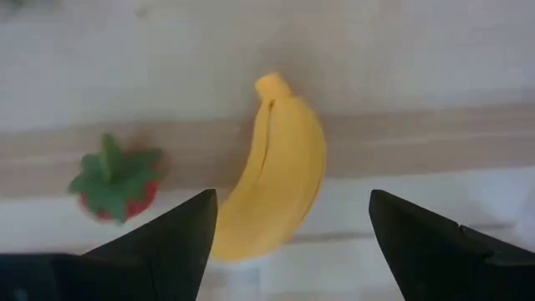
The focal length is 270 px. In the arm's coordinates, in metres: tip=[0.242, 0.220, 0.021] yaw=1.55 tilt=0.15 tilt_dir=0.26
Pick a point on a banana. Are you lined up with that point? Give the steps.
Banana: pixel (276, 180)
Going straight down, the gripper lands at: (294, 196)
Gap right in the picture ≈ -0.008 m
Gap up in the picture ≈ 0.006 m
Picture right, in the arm's axes = (cos(yaw), sin(yaw)) = (cos(1.55), sin(1.55)) = (0.021, 1.000)
Picture up, in the arm's axes = (-sin(yaw), cos(yaw)) = (-1.000, 0.021)
Move = gap right · picture right + gap up · picture up = -0.008 · (0.021, 1.000) + 0.006 · (-1.000, 0.021) = (-0.006, -0.008) m
New position = tip + move = (0.242, 0.220) + (-0.006, -0.008) = (0.236, 0.212) m
Length of the move = √((-0.006)² + (-0.008)²) = 0.010 m
Lined up (within 0.02 m)? 0.010 < 0.02, so yes
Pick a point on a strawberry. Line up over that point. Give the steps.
Strawberry: pixel (115, 180)
Going straight down, the gripper lands at: (294, 196)
Gap right in the picture ≈ -0.074 m
Gap up in the picture ≈ 0.005 m
Picture right, in the arm's axes = (cos(yaw), sin(yaw)) = (cos(1.55), sin(1.55)) = (0.021, 1.000)
Picture up, in the arm's axes = (-sin(yaw), cos(yaw)) = (-1.000, 0.021)
Move = gap right · picture right + gap up · picture up = -0.074 · (0.021, 1.000) + 0.005 · (-1.000, 0.021) = (-0.007, -0.074) m
New position = tip + move = (0.242, 0.220) + (-0.007, -0.074) = (0.235, 0.146) m
Length of the move = √((-0.007)² + (-0.074)²) = 0.074 m
Lined up before moving (within 0.02 m)? 0.074 ≥ 0.02, so no
